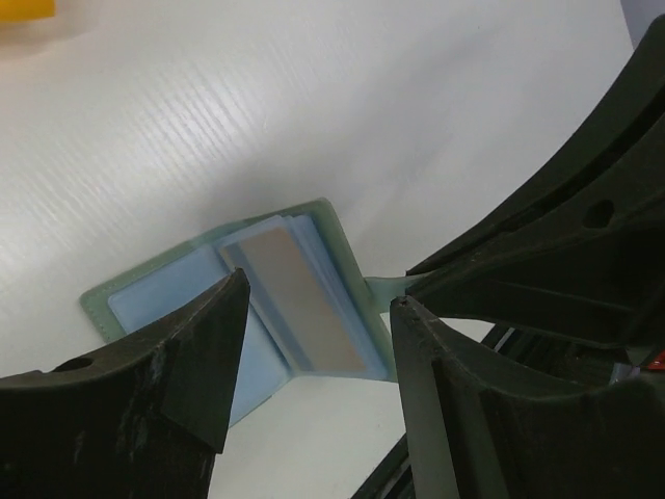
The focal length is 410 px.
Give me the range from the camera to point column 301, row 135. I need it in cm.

~25.0 cm

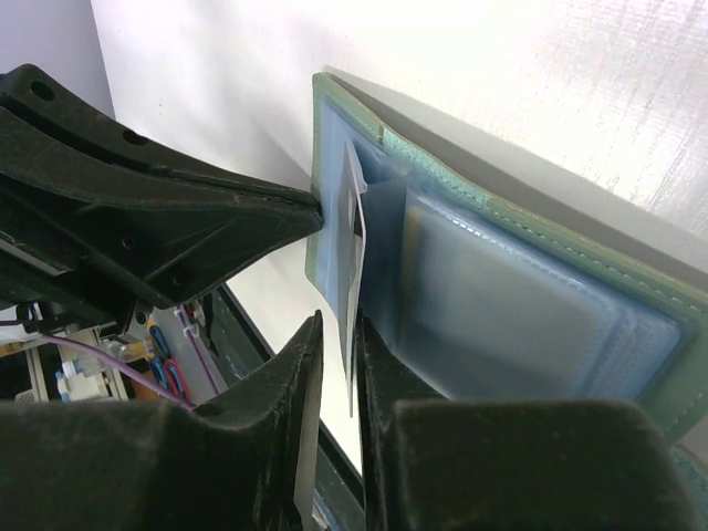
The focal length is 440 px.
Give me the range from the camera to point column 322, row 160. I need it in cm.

~17.9 cm

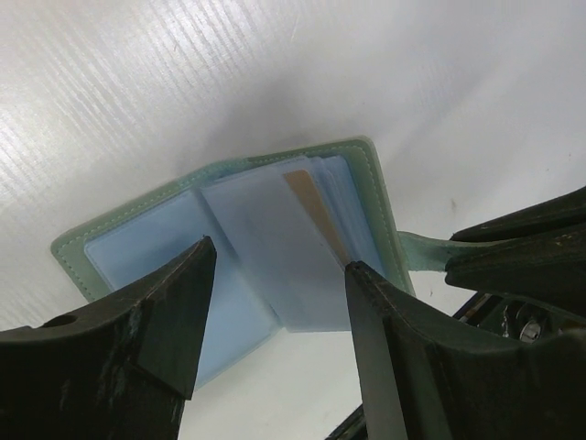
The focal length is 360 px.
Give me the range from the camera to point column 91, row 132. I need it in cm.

~14.6 cm

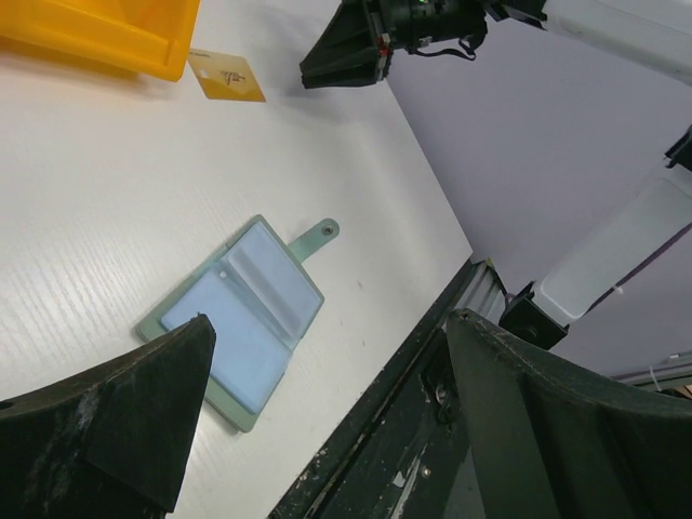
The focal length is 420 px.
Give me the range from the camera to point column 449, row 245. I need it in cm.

~71.5 cm

